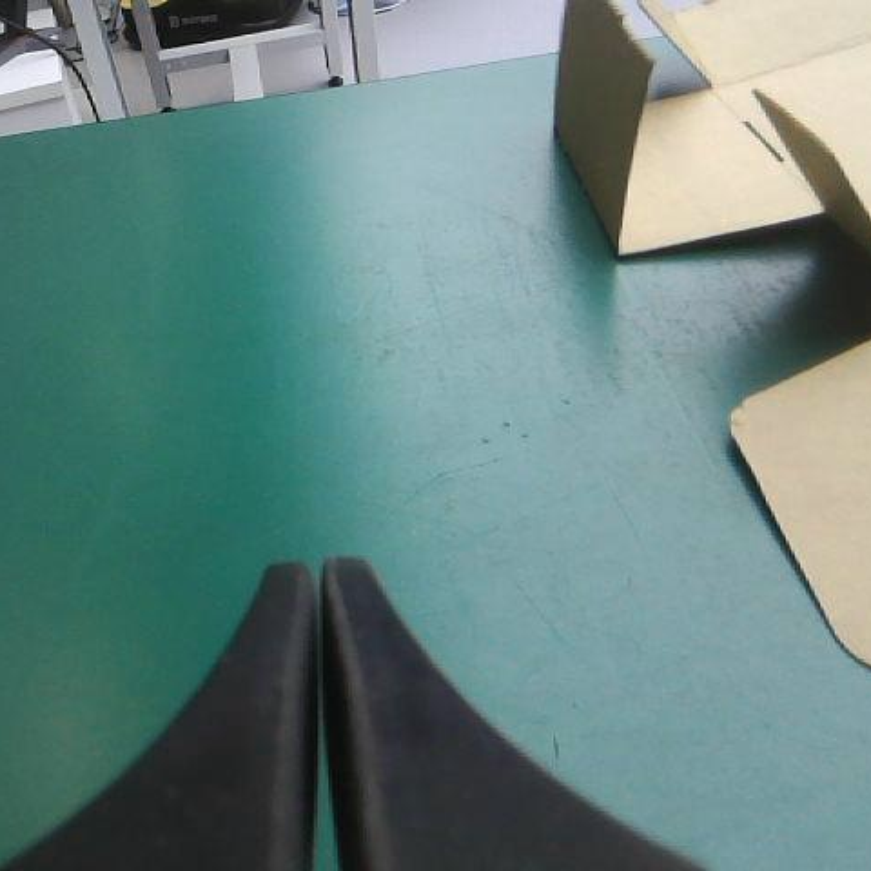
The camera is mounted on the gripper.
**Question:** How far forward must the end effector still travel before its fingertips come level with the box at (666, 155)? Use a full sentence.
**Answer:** Depth-wise, along the approach, the box at (666, 155) lies in front of the fingers by 39 cm.

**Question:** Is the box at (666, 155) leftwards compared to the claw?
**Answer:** no

